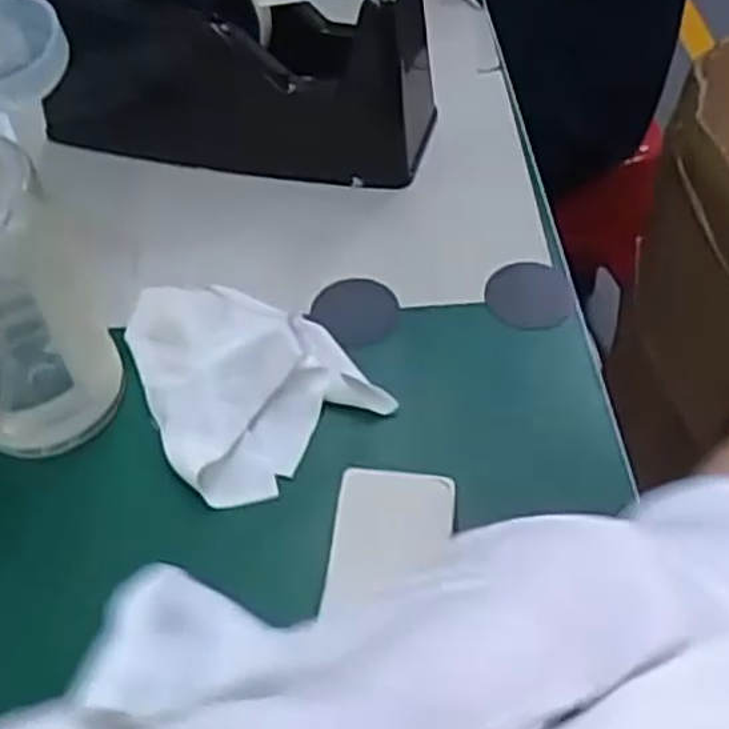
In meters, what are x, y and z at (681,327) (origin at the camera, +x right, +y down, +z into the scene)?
(0.305, -0.036, 0.838)

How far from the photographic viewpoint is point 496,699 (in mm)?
114

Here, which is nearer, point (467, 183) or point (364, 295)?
point (364, 295)

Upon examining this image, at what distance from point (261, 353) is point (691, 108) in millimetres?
477

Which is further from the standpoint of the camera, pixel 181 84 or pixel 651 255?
pixel 651 255

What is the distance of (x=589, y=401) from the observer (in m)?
0.347

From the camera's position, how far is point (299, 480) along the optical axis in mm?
331

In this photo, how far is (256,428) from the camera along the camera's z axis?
339mm

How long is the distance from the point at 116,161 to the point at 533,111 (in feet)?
1.125

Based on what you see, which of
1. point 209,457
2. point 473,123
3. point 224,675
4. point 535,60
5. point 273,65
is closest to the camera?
point 224,675

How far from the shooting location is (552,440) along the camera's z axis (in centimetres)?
34.2

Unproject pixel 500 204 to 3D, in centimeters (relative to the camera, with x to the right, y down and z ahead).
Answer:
(6.9, -8.1, 43.6)

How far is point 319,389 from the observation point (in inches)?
13.65

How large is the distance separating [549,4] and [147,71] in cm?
29.9

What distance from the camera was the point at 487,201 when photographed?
434 millimetres

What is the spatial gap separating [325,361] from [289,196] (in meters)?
0.122

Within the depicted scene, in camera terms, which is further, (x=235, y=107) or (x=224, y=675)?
(x=235, y=107)

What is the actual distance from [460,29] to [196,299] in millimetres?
259

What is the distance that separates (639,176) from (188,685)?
2.584 ft

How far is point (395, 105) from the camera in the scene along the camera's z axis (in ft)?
1.432

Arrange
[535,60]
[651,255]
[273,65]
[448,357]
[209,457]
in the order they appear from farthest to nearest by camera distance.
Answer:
1. [651,255]
2. [535,60]
3. [273,65]
4. [448,357]
5. [209,457]

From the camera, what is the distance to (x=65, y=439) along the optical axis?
338 millimetres

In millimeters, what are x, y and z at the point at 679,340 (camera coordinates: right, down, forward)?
(303, -24, 842)
